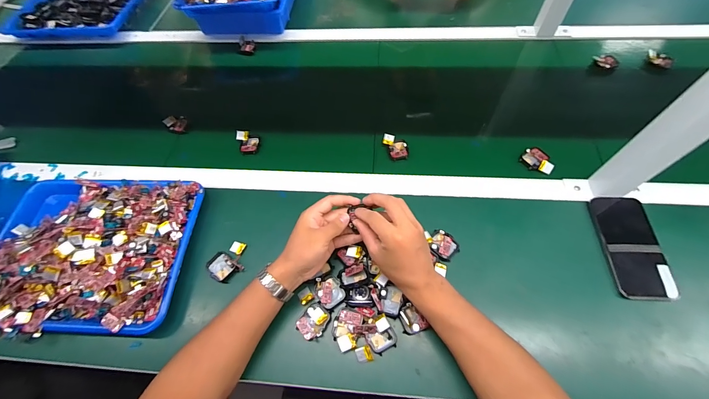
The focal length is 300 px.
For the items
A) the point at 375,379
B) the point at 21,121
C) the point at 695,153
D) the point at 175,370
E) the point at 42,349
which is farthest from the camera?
the point at 21,121

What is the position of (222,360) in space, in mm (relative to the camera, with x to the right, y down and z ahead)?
(-160, 196, 371)

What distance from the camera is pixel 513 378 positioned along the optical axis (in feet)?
1.079

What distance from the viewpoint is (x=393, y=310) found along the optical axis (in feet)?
1.407

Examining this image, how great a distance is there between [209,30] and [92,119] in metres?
1.161

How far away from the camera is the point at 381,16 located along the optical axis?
829mm

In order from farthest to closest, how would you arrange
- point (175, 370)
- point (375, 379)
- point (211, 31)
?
1. point (211, 31)
2. point (375, 379)
3. point (175, 370)

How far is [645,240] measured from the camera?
45.1 centimetres

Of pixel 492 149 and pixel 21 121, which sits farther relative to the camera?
pixel 21 121

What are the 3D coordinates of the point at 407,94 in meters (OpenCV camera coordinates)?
(0.205, -0.407, 1.176)

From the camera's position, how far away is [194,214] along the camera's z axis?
19.64 inches

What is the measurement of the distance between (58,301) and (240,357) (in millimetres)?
284

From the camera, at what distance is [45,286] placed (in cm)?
43.7

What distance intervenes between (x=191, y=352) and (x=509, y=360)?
0.369 m

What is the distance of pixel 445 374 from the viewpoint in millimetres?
398

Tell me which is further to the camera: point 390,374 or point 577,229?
point 577,229

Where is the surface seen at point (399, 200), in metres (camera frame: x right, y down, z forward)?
(0.060, 0.001, 0.401)

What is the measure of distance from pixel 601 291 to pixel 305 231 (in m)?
0.430

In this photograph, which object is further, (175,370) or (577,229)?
(577,229)

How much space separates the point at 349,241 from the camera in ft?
1.486

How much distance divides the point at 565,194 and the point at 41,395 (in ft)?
3.072

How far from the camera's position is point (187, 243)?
47.8 centimetres

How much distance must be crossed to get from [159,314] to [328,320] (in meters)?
0.237
